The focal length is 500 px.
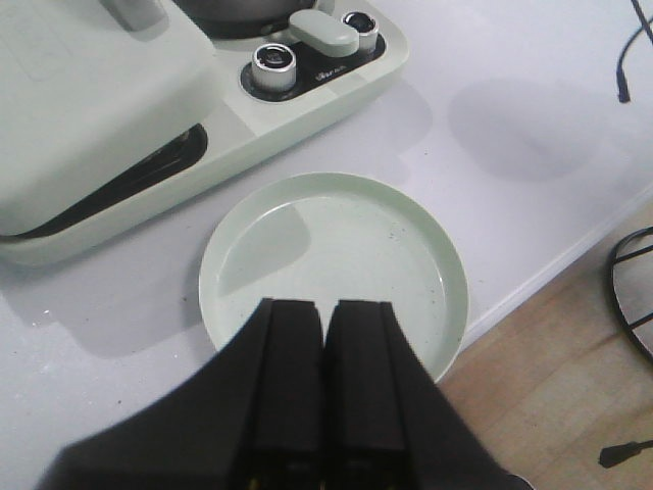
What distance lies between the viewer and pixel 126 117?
27.9 centimetres

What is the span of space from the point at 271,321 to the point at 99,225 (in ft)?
0.82

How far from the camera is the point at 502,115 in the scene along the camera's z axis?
1.574 ft

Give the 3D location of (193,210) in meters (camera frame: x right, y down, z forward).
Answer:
(-0.103, -0.009, 0.387)

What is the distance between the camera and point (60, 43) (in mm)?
299

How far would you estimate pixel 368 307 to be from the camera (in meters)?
0.11

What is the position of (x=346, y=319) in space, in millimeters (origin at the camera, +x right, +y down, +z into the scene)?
(4, 20, 105)

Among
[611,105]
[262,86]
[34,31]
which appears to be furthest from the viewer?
[611,105]

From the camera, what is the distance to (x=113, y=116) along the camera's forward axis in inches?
10.92

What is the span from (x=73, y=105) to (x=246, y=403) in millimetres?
258

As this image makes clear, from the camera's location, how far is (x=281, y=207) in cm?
38.9

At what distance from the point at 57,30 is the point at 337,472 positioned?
32.0 centimetres

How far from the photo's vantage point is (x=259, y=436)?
0.07 m

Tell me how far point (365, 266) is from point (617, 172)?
0.858 ft

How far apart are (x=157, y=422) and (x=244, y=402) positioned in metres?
0.01

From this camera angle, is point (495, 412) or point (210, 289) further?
point (495, 412)

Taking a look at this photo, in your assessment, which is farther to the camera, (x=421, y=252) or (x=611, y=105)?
(x=611, y=105)

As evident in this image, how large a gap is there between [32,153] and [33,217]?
0.117 ft

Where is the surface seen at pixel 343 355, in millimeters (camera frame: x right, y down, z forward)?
(3, 24, 91)

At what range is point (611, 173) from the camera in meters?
0.46

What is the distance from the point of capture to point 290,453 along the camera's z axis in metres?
0.07

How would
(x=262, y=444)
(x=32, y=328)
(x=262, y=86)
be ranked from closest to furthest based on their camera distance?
(x=262, y=444)
(x=32, y=328)
(x=262, y=86)

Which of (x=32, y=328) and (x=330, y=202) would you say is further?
(x=330, y=202)
